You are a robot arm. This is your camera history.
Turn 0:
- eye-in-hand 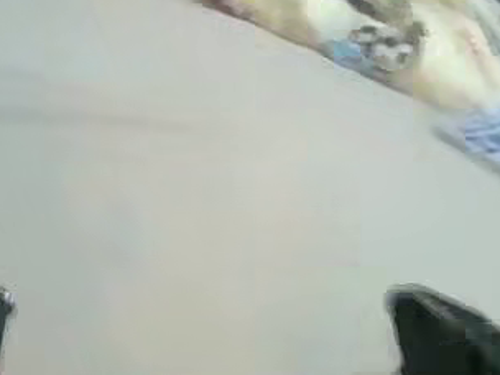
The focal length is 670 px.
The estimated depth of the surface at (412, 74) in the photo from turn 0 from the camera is 95 cm.
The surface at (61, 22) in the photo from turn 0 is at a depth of 82 cm.
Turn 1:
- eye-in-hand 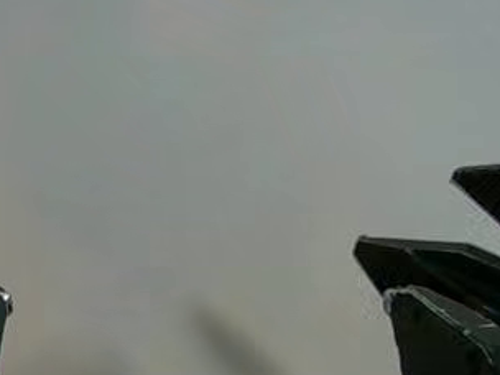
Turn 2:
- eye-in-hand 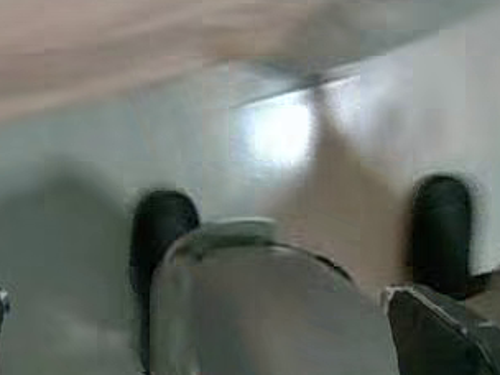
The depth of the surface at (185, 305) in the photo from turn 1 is 28 cm.
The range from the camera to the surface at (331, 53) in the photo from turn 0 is 96 cm.
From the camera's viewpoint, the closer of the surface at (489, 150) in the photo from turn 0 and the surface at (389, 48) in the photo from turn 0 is the surface at (489, 150) in the photo from turn 0.
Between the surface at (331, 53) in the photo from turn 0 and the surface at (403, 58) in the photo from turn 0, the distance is 11 cm.
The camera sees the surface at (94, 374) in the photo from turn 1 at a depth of 24 cm.
